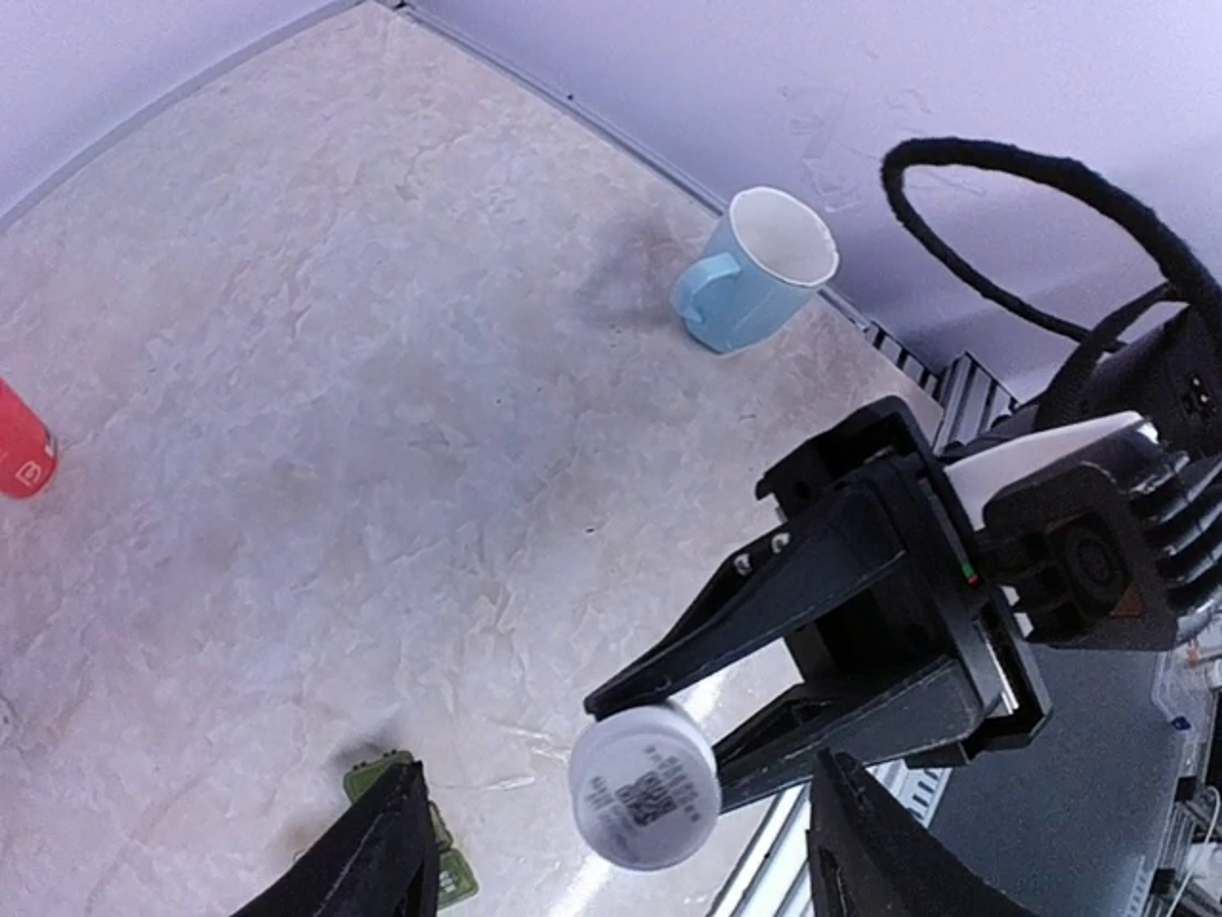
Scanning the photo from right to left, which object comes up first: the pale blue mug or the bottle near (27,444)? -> the pale blue mug
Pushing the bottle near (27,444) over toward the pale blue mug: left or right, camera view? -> right
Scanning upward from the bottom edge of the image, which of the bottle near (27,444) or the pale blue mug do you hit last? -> the pale blue mug
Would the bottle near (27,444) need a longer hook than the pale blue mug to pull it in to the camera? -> no
